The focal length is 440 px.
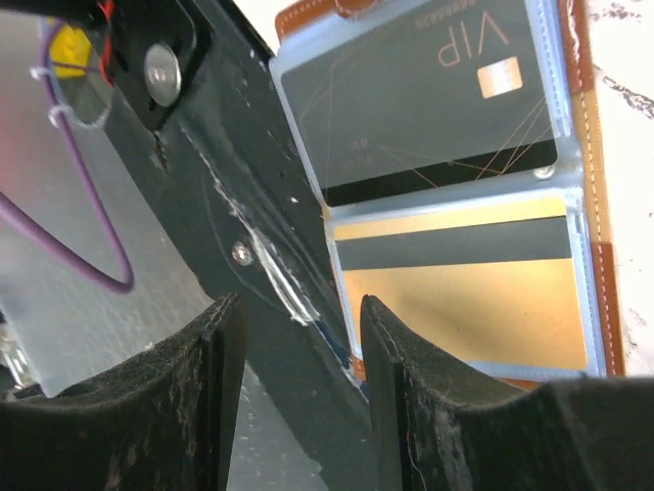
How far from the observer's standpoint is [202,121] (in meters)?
0.226

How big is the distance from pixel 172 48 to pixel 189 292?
0.445 ft

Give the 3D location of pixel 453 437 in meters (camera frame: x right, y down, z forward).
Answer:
(0.014, 0.021, 0.049)

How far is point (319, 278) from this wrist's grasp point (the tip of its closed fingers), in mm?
55

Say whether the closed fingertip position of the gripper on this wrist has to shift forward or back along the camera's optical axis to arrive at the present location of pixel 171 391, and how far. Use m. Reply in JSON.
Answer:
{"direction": "back", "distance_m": 0.074}

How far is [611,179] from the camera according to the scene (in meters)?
0.128

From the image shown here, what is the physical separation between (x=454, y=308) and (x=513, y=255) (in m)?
0.029

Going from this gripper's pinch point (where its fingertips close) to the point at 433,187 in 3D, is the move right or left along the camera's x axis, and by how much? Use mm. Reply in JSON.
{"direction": "right", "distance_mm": 44}

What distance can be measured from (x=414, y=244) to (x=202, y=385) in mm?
94

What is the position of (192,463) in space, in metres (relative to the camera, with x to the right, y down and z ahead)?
(-0.027, 0.044, 0.087)

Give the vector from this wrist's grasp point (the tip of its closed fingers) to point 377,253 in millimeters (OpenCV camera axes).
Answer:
(28, -17, 23)

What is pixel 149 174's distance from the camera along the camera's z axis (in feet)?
0.862

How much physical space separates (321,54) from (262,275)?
112 millimetres

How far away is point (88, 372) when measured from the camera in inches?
15.85

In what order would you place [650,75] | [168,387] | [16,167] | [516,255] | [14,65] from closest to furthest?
[168,387], [650,75], [516,255], [14,65], [16,167]

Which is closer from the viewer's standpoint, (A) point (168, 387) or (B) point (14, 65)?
(A) point (168, 387)

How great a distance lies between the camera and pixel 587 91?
0.126 meters

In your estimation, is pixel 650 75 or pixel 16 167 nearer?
pixel 650 75

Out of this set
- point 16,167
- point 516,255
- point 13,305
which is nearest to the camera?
point 516,255

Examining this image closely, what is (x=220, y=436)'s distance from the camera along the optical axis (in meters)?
0.109

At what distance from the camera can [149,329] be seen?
31.0 centimetres

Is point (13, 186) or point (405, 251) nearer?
point (405, 251)

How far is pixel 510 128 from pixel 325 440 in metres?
0.172

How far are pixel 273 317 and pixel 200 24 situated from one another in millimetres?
146

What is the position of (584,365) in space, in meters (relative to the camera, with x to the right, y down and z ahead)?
(0.080, 0.038, 0.139)

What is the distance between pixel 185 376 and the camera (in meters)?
0.083

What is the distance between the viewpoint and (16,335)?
510mm
